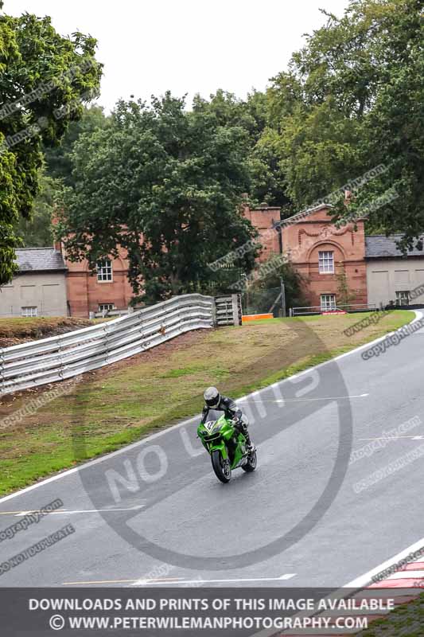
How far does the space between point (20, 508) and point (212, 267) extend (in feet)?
85.2

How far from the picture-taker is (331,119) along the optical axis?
194ft

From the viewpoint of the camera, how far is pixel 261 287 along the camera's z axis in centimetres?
6016

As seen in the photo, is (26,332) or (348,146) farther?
(348,146)

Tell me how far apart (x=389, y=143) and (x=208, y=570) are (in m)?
28.9

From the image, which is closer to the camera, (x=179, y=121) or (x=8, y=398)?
(x=8, y=398)

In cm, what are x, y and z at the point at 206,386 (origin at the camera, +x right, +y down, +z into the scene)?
(-14, 175, 2372)

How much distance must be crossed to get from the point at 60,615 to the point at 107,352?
19592 mm

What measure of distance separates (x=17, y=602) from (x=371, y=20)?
184 feet

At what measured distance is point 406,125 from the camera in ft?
117

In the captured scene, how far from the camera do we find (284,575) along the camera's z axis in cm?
930

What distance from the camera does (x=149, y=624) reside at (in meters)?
8.08

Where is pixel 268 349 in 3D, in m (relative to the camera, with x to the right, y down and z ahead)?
(1.77, 0.98, 28.88)

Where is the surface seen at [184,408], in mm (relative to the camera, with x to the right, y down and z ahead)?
(-635, 2059, 21031)

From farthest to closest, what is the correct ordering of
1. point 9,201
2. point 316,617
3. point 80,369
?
point 80,369 → point 9,201 → point 316,617

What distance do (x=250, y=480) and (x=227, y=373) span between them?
11.4m

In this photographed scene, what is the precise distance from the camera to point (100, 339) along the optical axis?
2755 centimetres

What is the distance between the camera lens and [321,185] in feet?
199

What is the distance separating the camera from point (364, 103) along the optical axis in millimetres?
57688

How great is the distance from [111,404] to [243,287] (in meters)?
27.0

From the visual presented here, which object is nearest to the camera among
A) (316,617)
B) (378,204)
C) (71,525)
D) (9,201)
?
(316,617)

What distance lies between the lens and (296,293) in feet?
204

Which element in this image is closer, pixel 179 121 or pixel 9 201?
pixel 9 201
